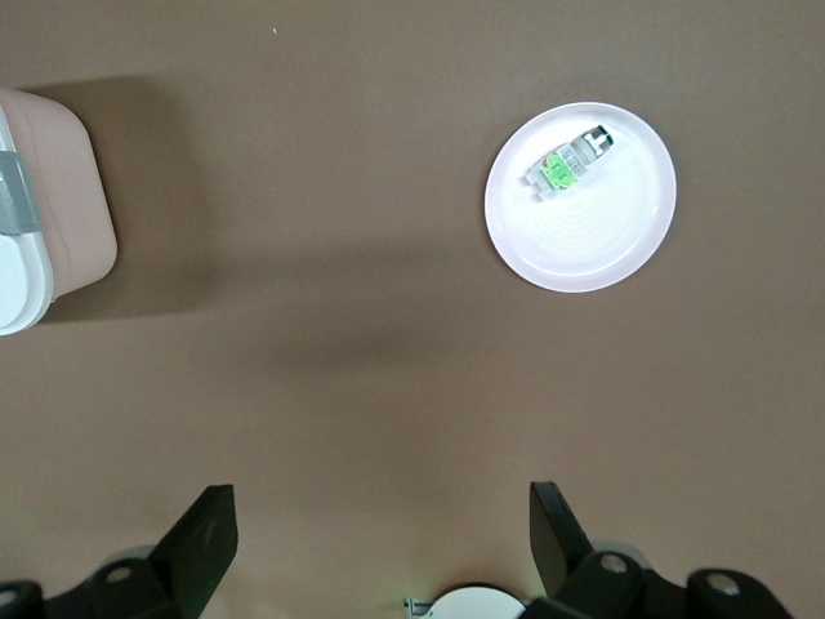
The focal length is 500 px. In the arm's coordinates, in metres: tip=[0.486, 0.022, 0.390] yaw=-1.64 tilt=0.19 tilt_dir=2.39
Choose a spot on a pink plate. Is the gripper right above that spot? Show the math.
Pink plate: at (587, 246)
Going straight down, the gripper lands at: (445, 271)
Gap right in the picture ≈ 0.147 m
Gap up in the picture ≈ 0.027 m
Picture right, in the arm's axes = (cos(yaw), sin(yaw)) = (cos(-1.64), sin(-1.64)) = (-0.069, -0.998)
Picture up, in the arm's axes = (-sin(yaw), cos(yaw)) = (0.998, -0.069)
Move = gap right × picture right + gap up × picture up = 0.147 × (-0.069, -0.998) + 0.027 × (0.998, -0.069) = (0.017, -0.149) m
Goal = tip + move = (0.486, 0.022) + (0.017, -0.149) = (0.503, -0.127) m
Distance to move = √(0.017² + (-0.149)²) = 0.150 m
Lined up (within 0.02 m)? 0.150 ≥ 0.02, so no
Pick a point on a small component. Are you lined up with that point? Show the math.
Small component: at (566, 160)
Going straight down, the gripper lands at: (445, 271)
Gap right in the picture ≈ 0.115 m
Gap up in the picture ≈ 0.113 m
Picture right, in the arm's axes = (cos(yaw), sin(yaw)) = (cos(-1.64), sin(-1.64)) = (-0.069, -0.998)
Picture up, in the arm's axes = (-sin(yaw), cos(yaw)) = (0.998, -0.069)
Move = gap right × picture right + gap up × picture up = 0.115 × (-0.069, -0.998) + 0.113 × (0.998, -0.069) = (0.105, -0.123) m
Goal = tip + move = (0.486, 0.022) + (0.105, -0.123) = (0.591, -0.101) m
Distance to move = √(0.105² + (-0.123)²) = 0.162 m
Lined up (within 0.02 m)? 0.162 ≥ 0.02, so no
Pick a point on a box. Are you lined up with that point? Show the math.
Box: at (45, 246)
Going straight down, the gripper lands at: (445, 271)
Gap right in the picture ≈ -0.348 m
Gap up in the picture ≈ 0.046 m
Picture right, in the arm's axes = (cos(yaw), sin(yaw)) = (cos(-1.64), sin(-1.64)) = (-0.069, -0.998)
Picture up, in the arm's axes = (-sin(yaw), cos(yaw)) = (0.998, -0.069)
Move = gap right × picture right + gap up × picture up = -0.348 × (-0.069, -0.998) + 0.046 × (0.998, -0.069) = (0.070, 0.344) m
Goal = tip + move = (0.486, 0.022) + (0.070, 0.344) = (0.556, 0.366) m
Distance to move = √(0.070² + 0.344²) = 0.351 m
Lined up (within 0.02 m)? 0.351 ≥ 0.02, so no
